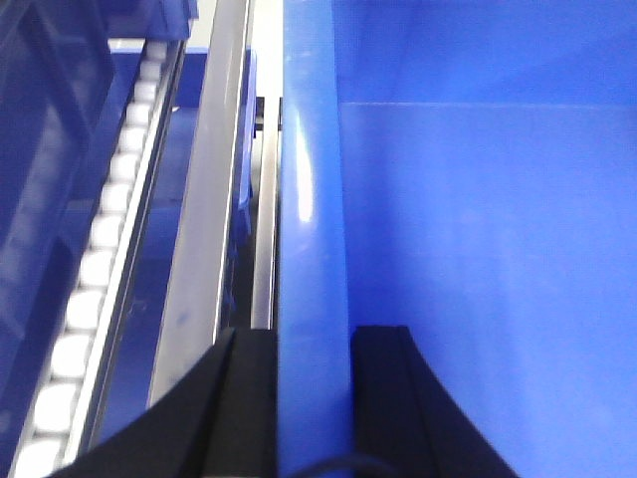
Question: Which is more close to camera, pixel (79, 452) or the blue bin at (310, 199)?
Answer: The blue bin at (310, 199), I think.

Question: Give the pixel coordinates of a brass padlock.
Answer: The camera can't see the brass padlock from here.

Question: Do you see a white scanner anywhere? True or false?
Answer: false

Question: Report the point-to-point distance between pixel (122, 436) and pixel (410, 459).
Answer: I'd say 4.2cm.

